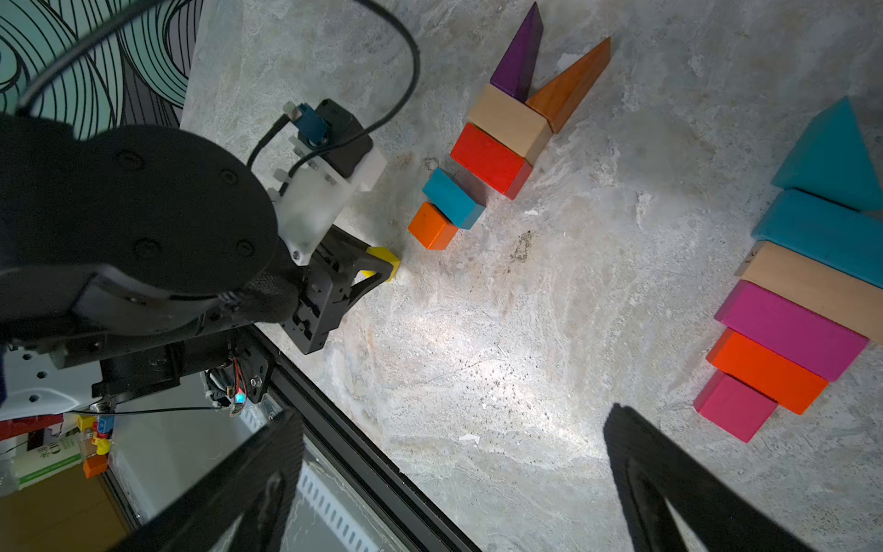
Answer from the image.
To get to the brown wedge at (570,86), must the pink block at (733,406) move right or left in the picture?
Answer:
left
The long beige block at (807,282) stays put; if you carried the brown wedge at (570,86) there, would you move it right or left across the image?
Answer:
right
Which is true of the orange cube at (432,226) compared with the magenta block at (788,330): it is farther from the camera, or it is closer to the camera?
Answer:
farther
